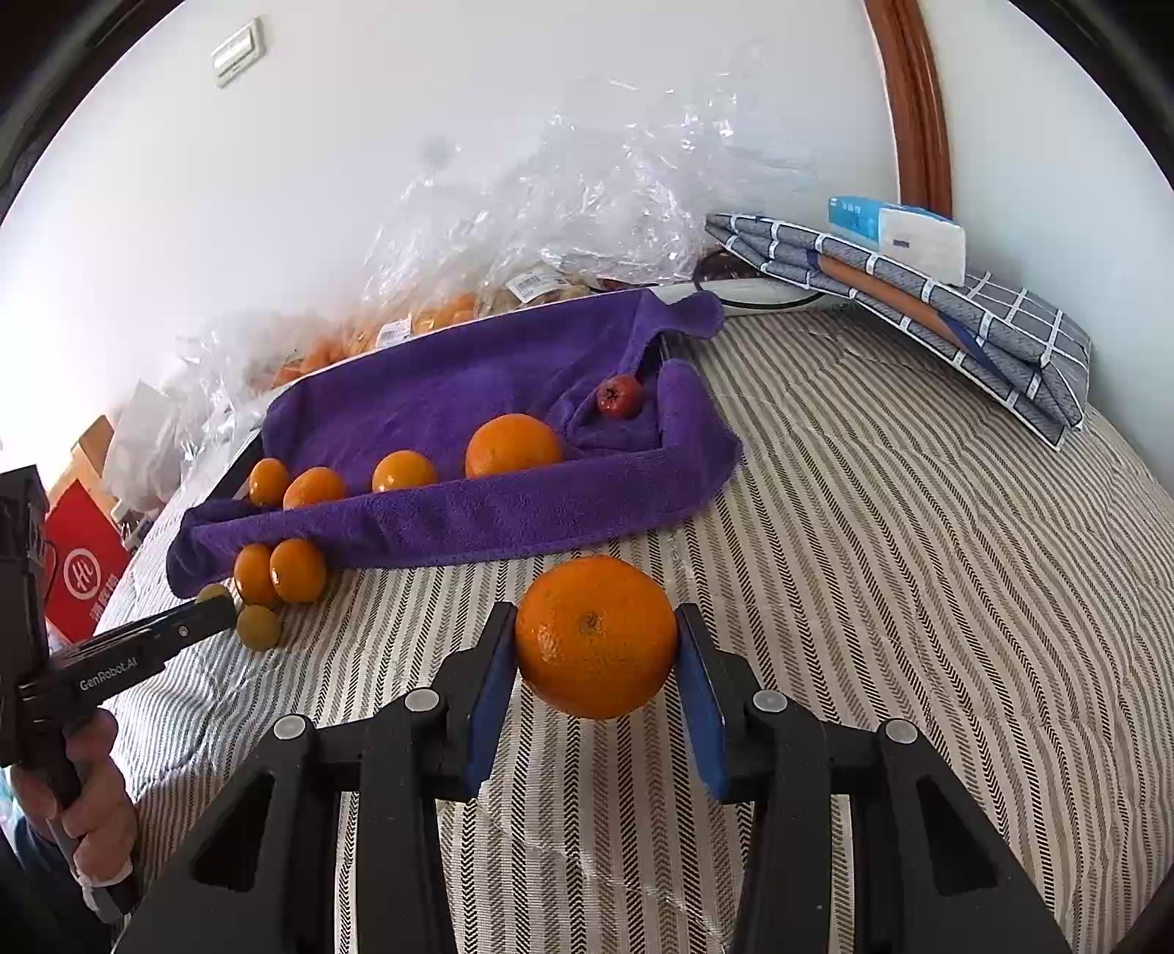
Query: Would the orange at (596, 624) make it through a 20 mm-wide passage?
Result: no
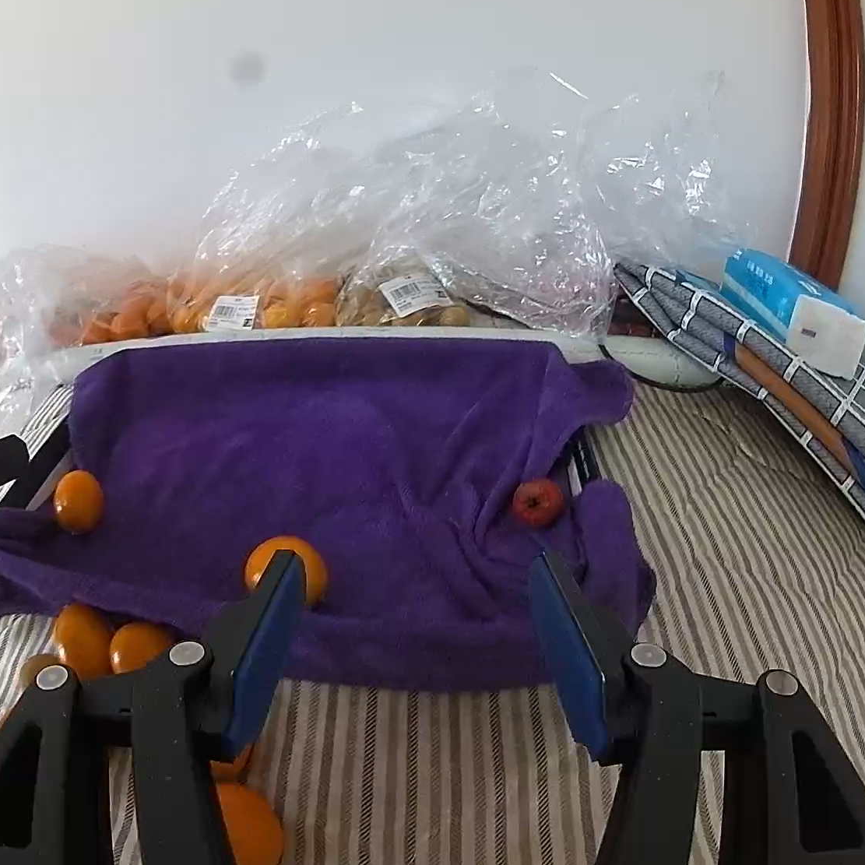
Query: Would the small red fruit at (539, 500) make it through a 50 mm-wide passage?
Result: yes
